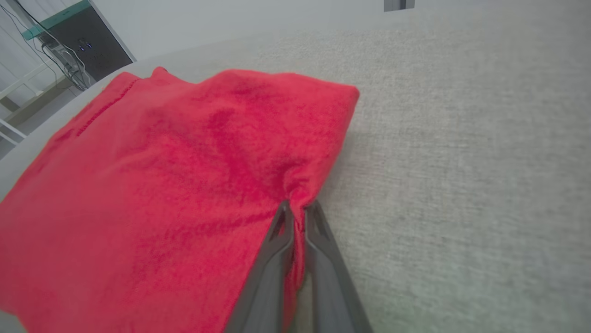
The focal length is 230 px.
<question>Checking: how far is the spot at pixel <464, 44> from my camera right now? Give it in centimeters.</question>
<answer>Approximately 16.5 cm</answer>
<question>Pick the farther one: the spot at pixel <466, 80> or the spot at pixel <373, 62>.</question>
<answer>The spot at pixel <373, 62></answer>
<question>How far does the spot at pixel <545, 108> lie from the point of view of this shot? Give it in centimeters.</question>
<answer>Approximately 11.1 cm</answer>
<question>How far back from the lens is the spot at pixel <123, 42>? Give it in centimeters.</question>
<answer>Approximately 86.5 cm</answer>
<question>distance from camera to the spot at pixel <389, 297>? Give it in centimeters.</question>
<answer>Approximately 8.2 cm</answer>
